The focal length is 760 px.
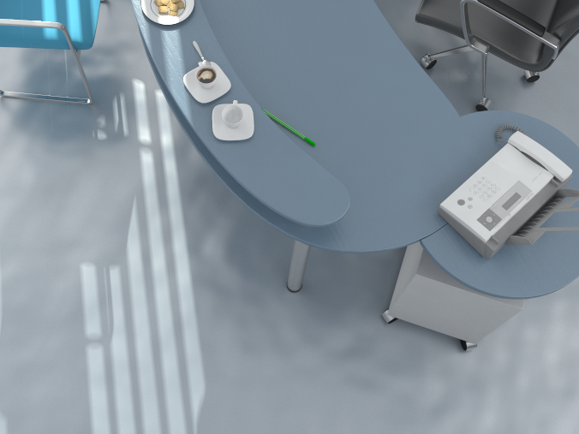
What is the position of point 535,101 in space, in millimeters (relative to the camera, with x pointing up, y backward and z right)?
(511, -3329, 1087)

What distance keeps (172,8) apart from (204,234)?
998 millimetres

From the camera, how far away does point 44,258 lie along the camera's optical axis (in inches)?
117

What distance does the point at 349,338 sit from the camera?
9.54ft

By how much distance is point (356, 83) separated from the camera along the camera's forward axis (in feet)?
7.99

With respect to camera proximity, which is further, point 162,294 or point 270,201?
point 162,294

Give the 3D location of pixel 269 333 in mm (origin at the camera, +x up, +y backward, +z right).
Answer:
(-445, -2899, -77)

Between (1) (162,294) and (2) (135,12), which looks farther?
(1) (162,294)

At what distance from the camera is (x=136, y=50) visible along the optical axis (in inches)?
131

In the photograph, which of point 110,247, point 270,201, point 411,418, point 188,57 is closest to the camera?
point 270,201

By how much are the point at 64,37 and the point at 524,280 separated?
6.10ft

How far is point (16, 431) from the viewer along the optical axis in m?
2.73

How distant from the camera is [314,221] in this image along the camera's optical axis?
211 centimetres

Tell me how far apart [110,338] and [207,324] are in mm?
366

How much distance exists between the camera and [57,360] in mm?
2824

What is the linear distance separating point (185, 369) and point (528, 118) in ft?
4.96

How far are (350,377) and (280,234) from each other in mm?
625

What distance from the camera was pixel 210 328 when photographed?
2.89 metres

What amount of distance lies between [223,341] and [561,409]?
1307 millimetres

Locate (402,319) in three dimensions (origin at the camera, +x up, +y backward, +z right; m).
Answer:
(-0.39, -2.87, 0.43)

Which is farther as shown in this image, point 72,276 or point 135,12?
point 72,276

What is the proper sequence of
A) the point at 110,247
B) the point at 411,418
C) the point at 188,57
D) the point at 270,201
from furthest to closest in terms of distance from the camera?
the point at 110,247
the point at 411,418
the point at 188,57
the point at 270,201

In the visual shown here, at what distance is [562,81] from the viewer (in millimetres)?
3372
